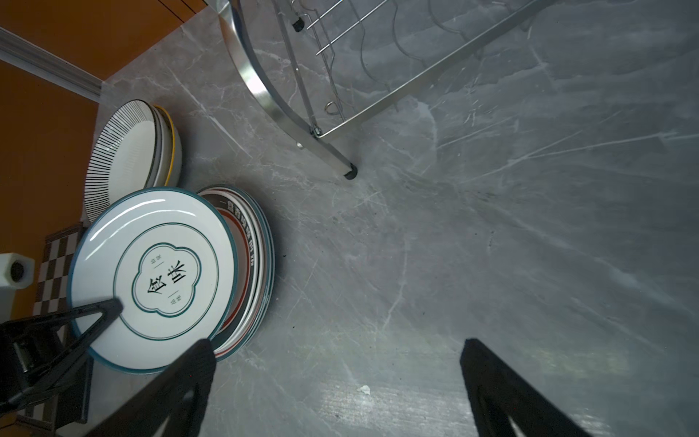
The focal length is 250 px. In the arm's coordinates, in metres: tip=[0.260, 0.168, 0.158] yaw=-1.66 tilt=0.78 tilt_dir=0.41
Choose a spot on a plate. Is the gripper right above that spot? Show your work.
Plate: at (156, 254)
Where the gripper would land: (412, 305)
Gap right in the picture ≈ -0.284 m
Gap up in the picture ≈ 0.044 m
Picture right, in the arm's axes = (cos(yaw), sin(yaw)) = (cos(-1.66), sin(-1.66)) = (-0.089, -0.996)
Picture up, in the arm's axes = (-sin(yaw), cos(yaw)) = (0.996, -0.089)
Move = gap right × picture right + gap up × picture up = -0.284 × (-0.089, -0.996) + 0.044 × (0.996, -0.089) = (0.069, 0.279) m
Target = tip + move = (0.260, 0.168) + (0.069, 0.279) = (0.329, 0.447) m
Distance to move = √(0.069² + 0.279²) = 0.287 m
Lined up (within 0.02 m)? 0.287 ≥ 0.02, so no
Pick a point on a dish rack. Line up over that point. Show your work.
Dish rack: at (304, 17)
Where the gripper would land: (412, 305)
Gap right in the picture ≈ -0.133 m
Gap up in the picture ≈ 0.358 m
Picture right, in the arm's axes = (cos(yaw), sin(yaw)) = (cos(-1.66), sin(-1.66)) = (-0.089, -0.996)
Picture up, in the arm's axes = (-sin(yaw), cos(yaw)) = (0.996, -0.089)
Move = gap right × picture right + gap up × picture up = -0.133 × (-0.089, -0.996) + 0.358 × (0.996, -0.089) = (0.368, 0.101) m
Target = tip + move = (0.260, 0.168) + (0.368, 0.101) = (0.628, 0.269) m
Distance to move = √(0.368² + 0.101²) = 0.382 m
Lined up before moving (within 0.02 m)? 0.382 ≥ 0.02, so no
